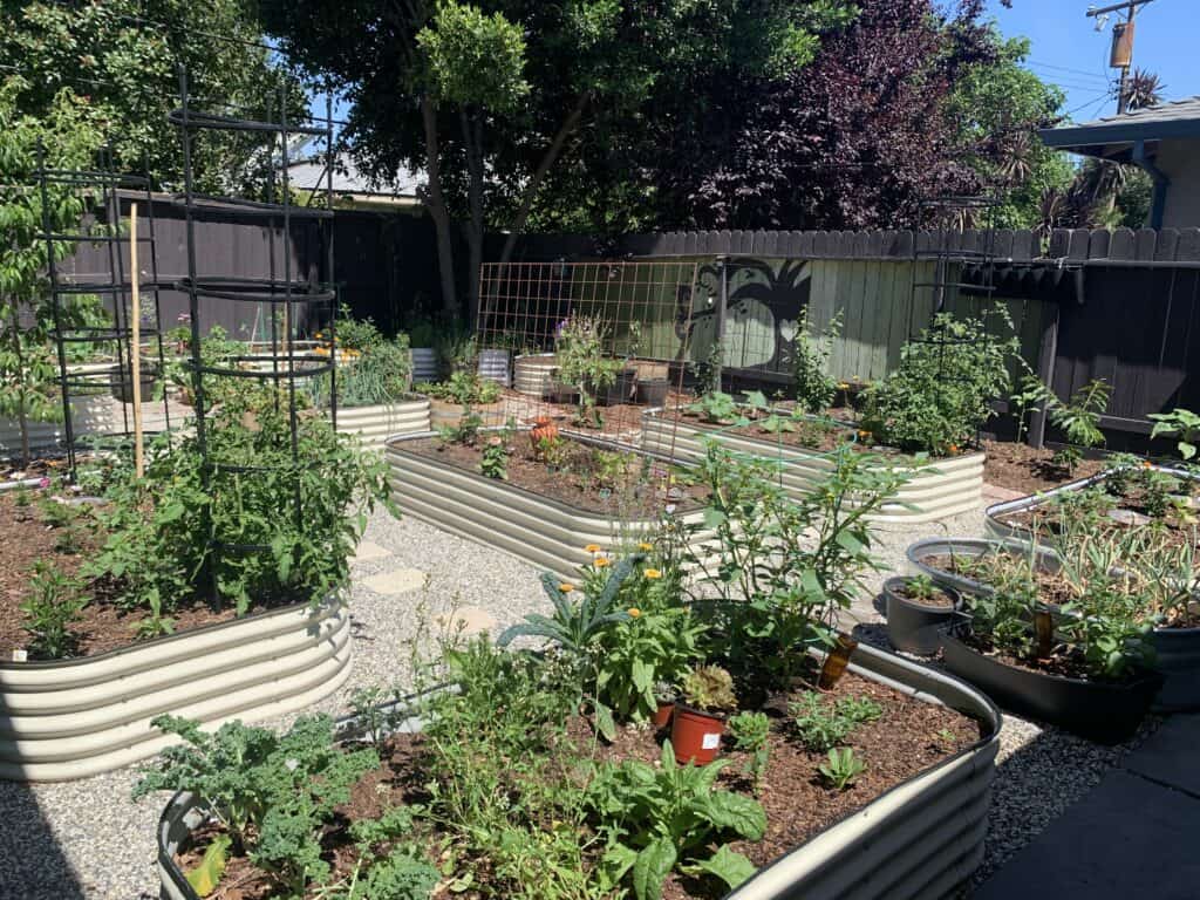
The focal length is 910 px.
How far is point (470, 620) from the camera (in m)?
4.844
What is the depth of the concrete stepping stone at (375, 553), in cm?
593.0
